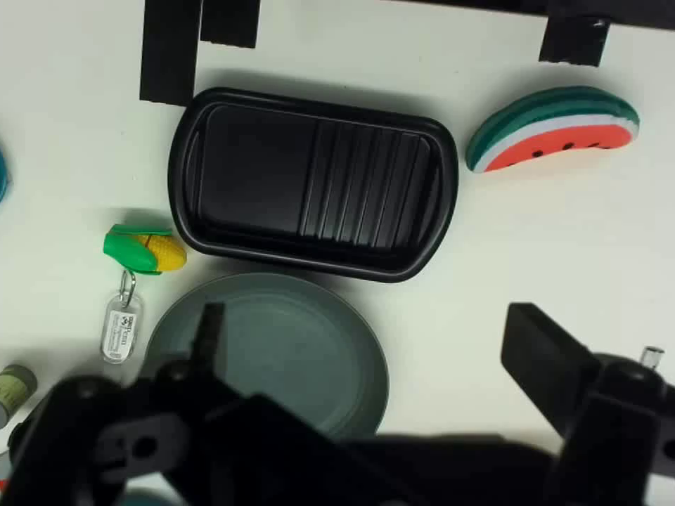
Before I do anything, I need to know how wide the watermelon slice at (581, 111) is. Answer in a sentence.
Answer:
The true width of the watermelon slice at (581, 111) is 5.2 cm.
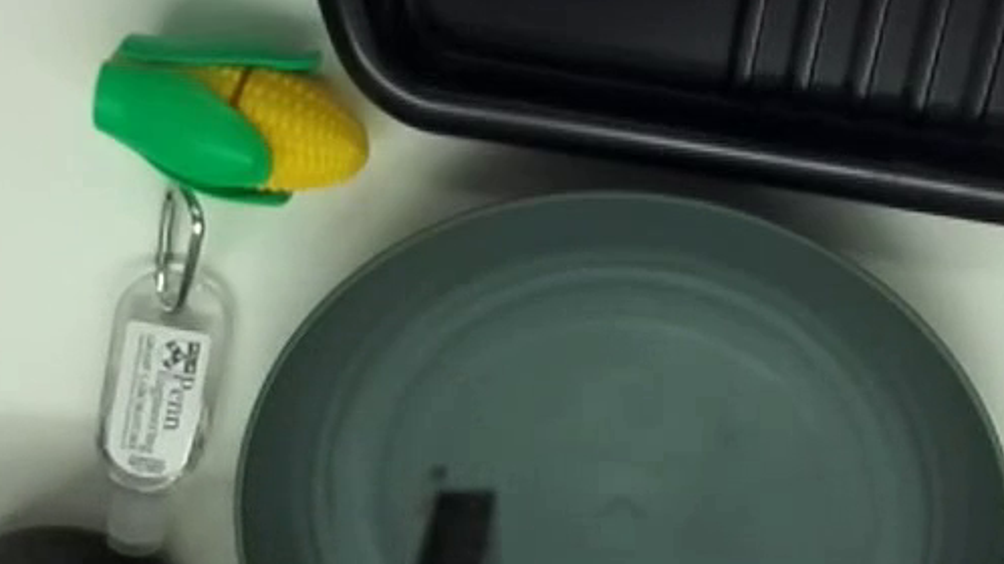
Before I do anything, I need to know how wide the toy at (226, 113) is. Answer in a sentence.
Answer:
The true width of the toy at (226, 113) is 4.3 cm.
